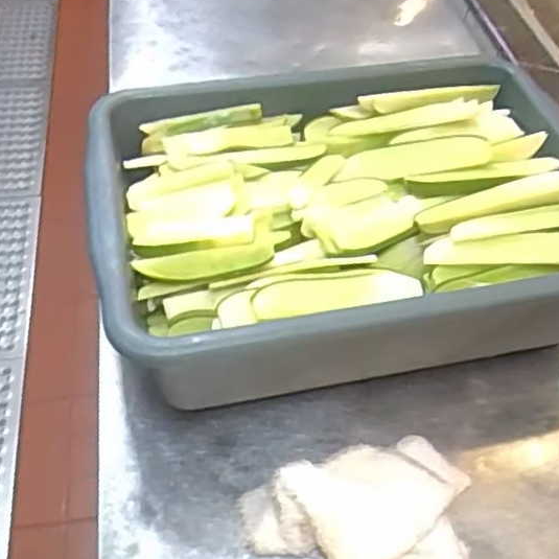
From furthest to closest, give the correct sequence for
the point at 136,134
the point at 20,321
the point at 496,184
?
1. the point at 20,321
2. the point at 136,134
3. the point at 496,184

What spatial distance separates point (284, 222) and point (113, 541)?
1.101 feet

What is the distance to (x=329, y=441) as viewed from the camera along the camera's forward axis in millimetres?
665

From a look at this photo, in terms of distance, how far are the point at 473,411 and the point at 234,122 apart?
0.407 metres

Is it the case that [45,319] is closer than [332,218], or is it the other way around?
[332,218]

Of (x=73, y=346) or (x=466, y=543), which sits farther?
(x=73, y=346)

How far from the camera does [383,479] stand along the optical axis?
1.959 feet

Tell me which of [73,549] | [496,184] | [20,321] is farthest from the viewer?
[20,321]

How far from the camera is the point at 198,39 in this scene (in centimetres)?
116.0

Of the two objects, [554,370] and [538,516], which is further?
[554,370]

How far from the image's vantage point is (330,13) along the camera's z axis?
1.234 m

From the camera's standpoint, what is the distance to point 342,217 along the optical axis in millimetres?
719

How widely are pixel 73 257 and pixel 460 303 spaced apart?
1.612m

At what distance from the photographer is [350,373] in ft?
2.204

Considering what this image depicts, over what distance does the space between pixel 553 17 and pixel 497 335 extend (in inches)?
40.22

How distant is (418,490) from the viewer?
1.979ft

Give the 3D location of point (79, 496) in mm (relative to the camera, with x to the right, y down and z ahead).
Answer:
(-410, 447, 1442)

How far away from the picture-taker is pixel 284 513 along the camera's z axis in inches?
22.54

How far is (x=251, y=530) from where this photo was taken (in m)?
0.587

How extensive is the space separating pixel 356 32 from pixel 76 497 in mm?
1059

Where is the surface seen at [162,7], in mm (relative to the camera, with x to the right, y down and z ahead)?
(-205, -475, 1243)

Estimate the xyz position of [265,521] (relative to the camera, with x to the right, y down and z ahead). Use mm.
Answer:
(-11, 202, 582)

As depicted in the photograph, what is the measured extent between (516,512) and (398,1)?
1.304 meters
